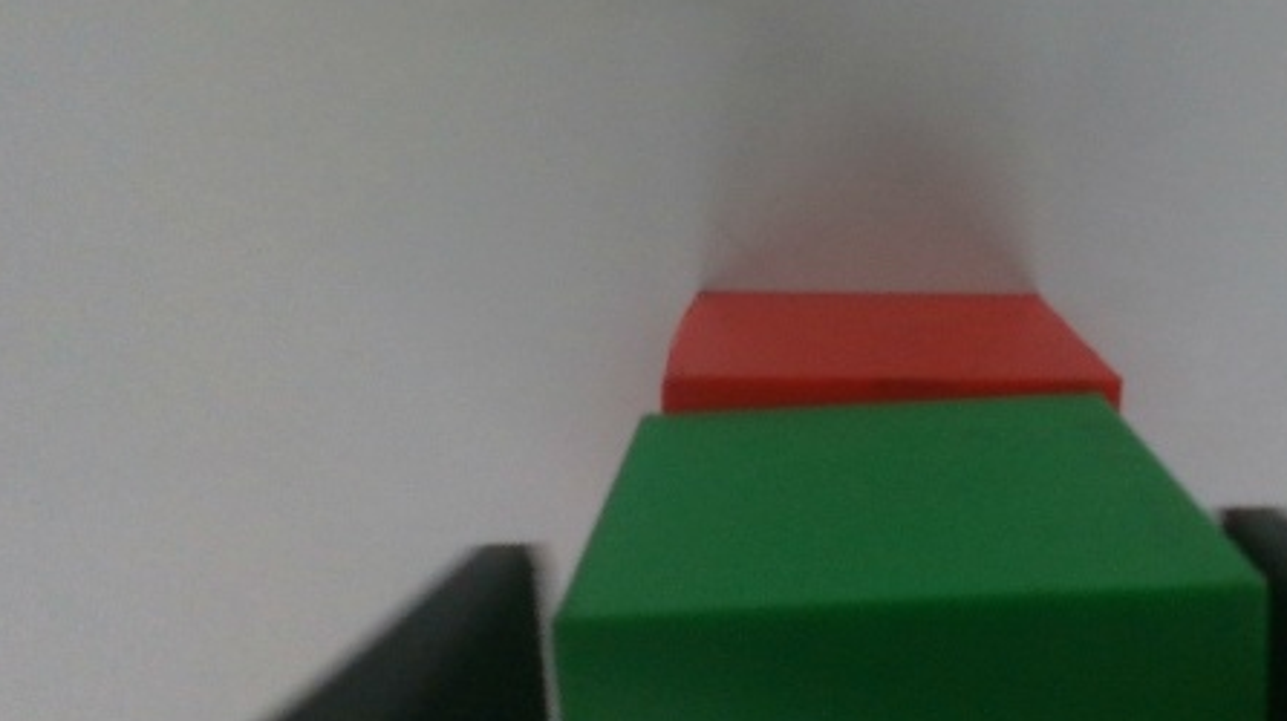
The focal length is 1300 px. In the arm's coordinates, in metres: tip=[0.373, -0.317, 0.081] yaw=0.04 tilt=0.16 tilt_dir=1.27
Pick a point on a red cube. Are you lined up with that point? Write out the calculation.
Red cube: pixel (890, 350)
Where the gripper would land: (865, 646)
Error right in the image ≈ 0.007 m
Error up in the image ≈ 0.017 m
Image right, in the arm's axes = (cos(yaw), sin(yaw)) = (cos(0.04), sin(0.04)) = (0.999, 0.040)
Image up, in the arm's axes = (-sin(yaw), cos(yaw)) = (-0.040, 0.999)
Move = error right * image right + error up * image up = 0.007 * (0.999, 0.040) + 0.017 * (-0.040, 0.999) = (0.006, 0.017) m
Target = tip + move = (0.373, -0.317) + (0.006, 0.017) = (0.379, -0.300) m
Distance to move = sqrt(0.006^2 + 0.017^2) = 0.018 m
Lined up (within 0.02 m)? 0.018 < 0.02, so yes
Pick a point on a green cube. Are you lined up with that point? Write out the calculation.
Green cube: pixel (907, 609)
Where the gripper would land: (865, 646)
Error right in the image ≈ 0.002 m
Error up in the image ≈ 0.013 m
Image right, in the arm's axes = (cos(yaw), sin(yaw)) = (cos(0.04), sin(0.04)) = (0.999, 0.040)
Image up, in the arm's axes = (-sin(yaw), cos(yaw)) = (-0.040, 0.999)
Move = error right * image right + error up * image up = 0.002 * (0.999, 0.040) + 0.013 * (-0.040, 0.999) = (0.001, 0.013) m
Target = tip + move = (0.373, -0.317) + (0.001, 0.013) = (0.374, -0.304) m
Distance to move = sqrt(0.001^2 + 0.013^2) = 0.013 m
Lined up (within 0.02 m)? 0.013 < 0.02, so yes
